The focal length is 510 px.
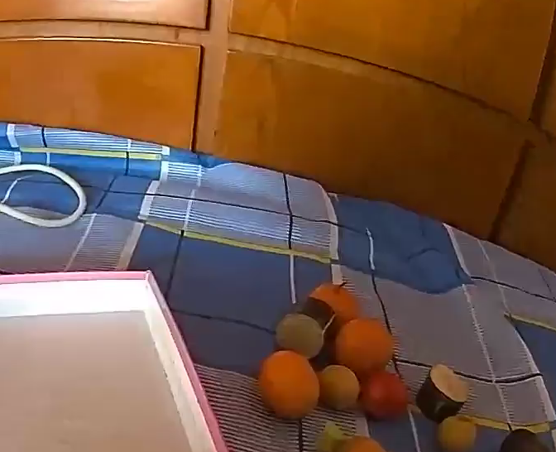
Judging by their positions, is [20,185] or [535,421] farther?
[20,185]

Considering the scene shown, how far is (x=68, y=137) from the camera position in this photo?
1.744ft

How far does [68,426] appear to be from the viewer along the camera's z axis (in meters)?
0.22

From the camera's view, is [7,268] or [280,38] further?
[280,38]

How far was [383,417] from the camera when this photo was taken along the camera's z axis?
297 millimetres

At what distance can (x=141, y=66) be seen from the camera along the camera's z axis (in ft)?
1.72

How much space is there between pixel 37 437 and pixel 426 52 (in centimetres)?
53.2

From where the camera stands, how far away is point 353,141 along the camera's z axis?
58.0 cm

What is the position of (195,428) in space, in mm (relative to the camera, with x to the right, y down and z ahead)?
(-39, 100, 236)

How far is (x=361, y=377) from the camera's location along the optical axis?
319 mm

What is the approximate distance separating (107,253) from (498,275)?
0.41 meters

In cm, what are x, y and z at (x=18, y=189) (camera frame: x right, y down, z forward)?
(-24.3, -4.4, 44.6)

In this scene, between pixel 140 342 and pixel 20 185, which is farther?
pixel 20 185

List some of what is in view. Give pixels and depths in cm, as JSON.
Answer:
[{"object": "pink-rimmed tray", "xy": [217, 444], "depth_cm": 21.1}]

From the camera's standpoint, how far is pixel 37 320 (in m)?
0.29

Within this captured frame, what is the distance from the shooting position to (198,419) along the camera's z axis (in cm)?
23.0

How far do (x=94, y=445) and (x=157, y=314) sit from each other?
9.4 cm

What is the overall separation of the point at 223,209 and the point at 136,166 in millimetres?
139
